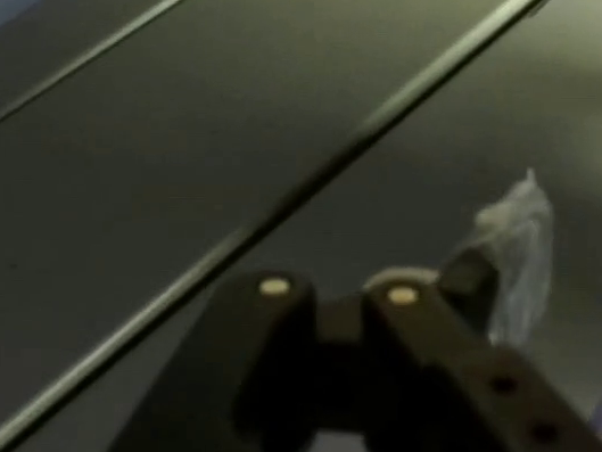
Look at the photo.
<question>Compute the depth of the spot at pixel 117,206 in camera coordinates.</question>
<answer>22 centimetres.</answer>
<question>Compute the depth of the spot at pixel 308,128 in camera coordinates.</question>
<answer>22 centimetres.</answer>
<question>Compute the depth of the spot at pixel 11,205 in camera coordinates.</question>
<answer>23 centimetres.</answer>
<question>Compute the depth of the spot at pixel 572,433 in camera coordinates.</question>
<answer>8 centimetres.</answer>
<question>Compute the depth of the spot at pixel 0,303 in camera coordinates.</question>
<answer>21 centimetres.</answer>
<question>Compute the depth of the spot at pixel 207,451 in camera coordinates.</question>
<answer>9 centimetres.</answer>
